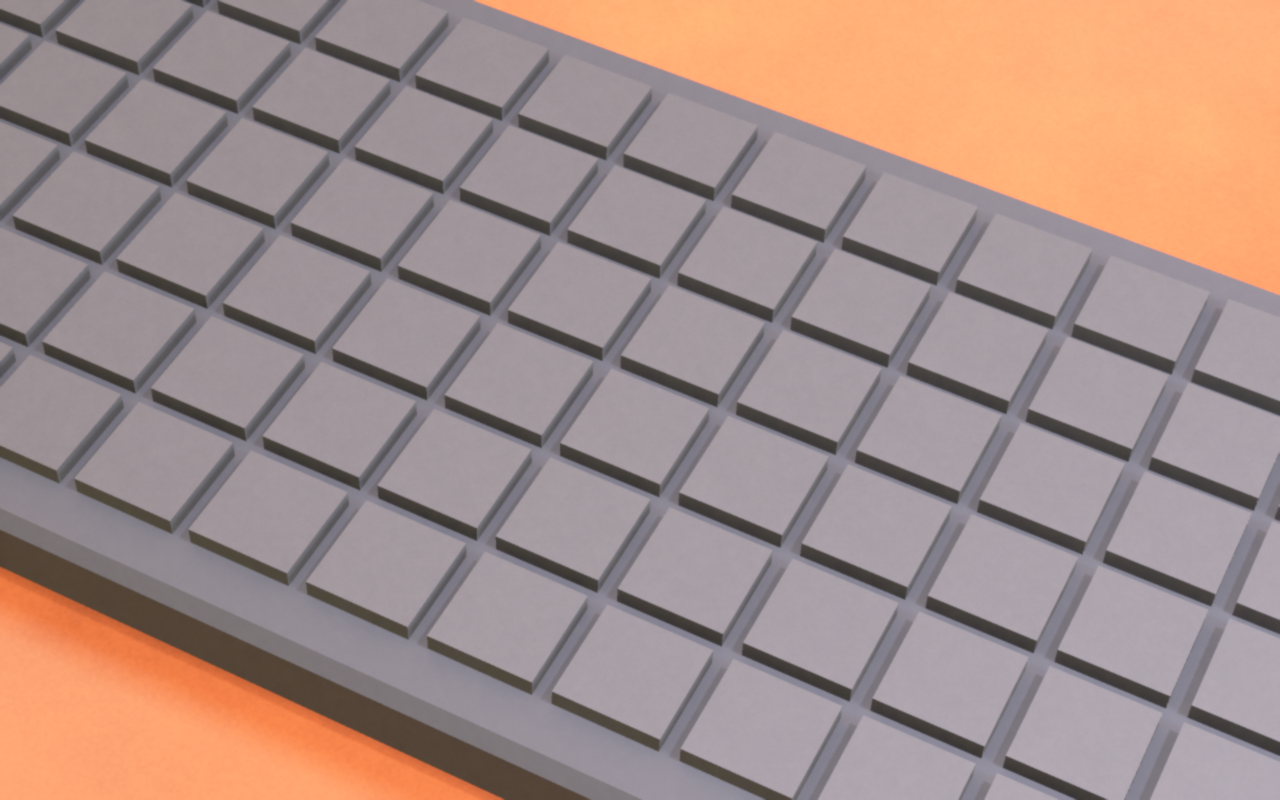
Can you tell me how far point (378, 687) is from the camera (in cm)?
34.1

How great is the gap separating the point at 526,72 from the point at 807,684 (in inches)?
4.86

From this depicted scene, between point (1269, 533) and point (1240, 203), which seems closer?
point (1269, 533)

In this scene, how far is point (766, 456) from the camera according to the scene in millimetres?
364

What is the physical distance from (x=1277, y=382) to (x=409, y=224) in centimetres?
13.3

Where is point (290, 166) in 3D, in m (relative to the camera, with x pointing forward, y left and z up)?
(0.399, 0.055, 0.037)

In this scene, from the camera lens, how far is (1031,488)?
362mm

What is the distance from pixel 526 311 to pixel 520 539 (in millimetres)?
43

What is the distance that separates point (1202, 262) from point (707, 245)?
0.085 metres

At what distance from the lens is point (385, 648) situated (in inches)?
13.55

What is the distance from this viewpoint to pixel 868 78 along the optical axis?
44.1cm

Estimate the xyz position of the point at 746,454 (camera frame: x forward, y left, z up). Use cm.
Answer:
(36.4, -1.5, -0.8)

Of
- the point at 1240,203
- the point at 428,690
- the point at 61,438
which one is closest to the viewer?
the point at 428,690

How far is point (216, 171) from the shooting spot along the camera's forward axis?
0.398 metres

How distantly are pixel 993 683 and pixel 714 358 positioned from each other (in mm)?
67

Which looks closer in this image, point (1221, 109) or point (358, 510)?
point (358, 510)

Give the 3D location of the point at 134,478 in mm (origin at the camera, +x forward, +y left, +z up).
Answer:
(358, 71, -11)

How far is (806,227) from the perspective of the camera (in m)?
0.395

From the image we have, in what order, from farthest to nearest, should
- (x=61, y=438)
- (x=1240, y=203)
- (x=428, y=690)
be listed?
1. (x=1240, y=203)
2. (x=61, y=438)
3. (x=428, y=690)

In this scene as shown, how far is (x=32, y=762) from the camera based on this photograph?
0.347 meters

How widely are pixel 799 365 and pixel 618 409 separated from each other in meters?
0.028

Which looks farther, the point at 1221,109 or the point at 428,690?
the point at 1221,109

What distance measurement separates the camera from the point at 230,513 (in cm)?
35.5
